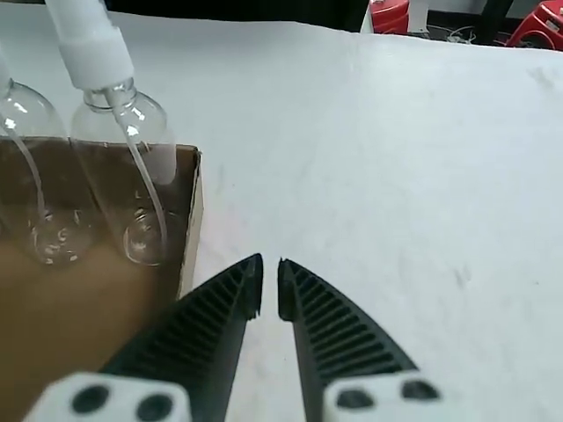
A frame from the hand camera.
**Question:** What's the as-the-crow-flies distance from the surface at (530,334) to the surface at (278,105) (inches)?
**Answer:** 9.3 inches

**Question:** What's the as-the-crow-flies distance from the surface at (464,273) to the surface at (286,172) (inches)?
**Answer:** 5.2 inches

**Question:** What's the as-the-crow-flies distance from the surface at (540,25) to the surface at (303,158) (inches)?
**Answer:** 47.8 inches

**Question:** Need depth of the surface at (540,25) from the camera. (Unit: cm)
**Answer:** 113.4 centimetres

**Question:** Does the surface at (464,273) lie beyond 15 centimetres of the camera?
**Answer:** Yes

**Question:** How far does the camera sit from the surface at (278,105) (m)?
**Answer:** 0.333 metres

